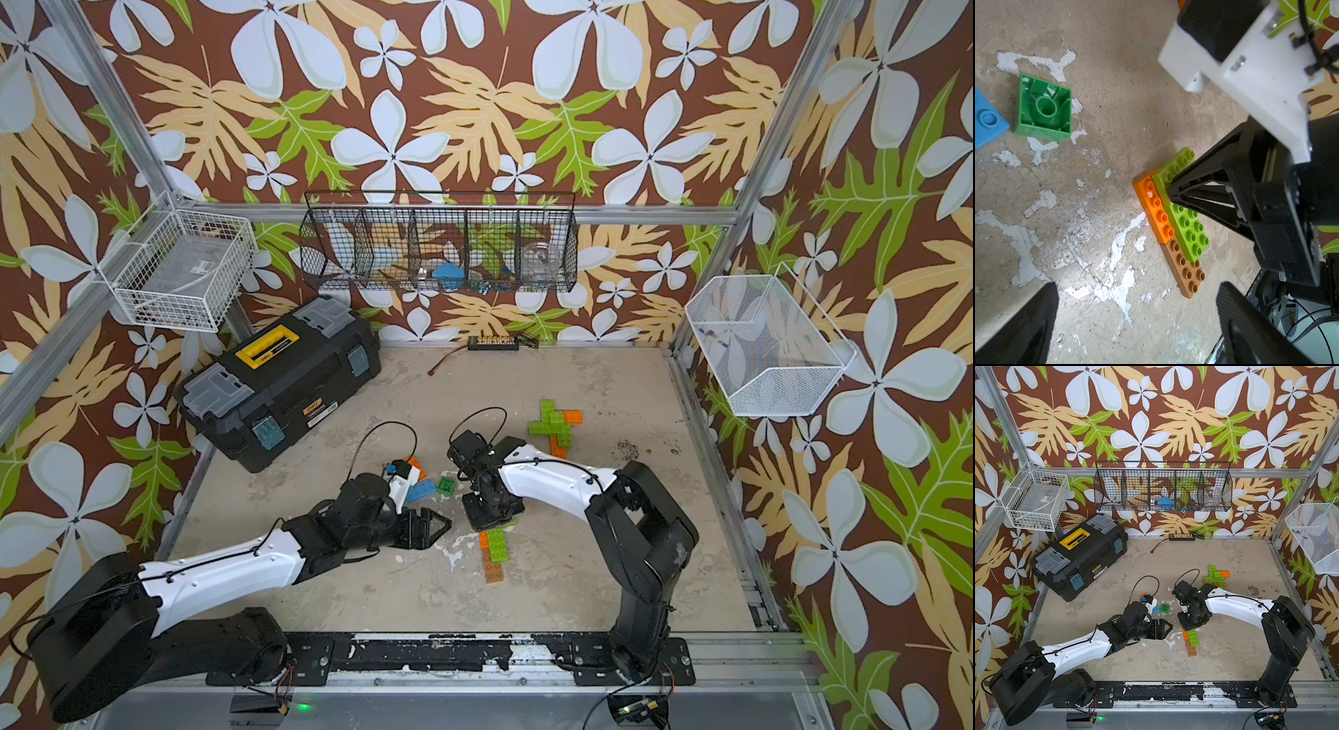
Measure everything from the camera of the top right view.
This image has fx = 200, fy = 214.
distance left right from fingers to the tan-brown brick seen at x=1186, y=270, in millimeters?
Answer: Maybe 47mm right.
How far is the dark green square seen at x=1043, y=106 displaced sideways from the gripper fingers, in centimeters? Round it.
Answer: 6cm left, approximately.
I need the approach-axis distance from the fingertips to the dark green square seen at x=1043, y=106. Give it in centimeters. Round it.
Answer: Something like 8cm.
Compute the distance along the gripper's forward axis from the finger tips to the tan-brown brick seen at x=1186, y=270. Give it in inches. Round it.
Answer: About 3in, forward only.
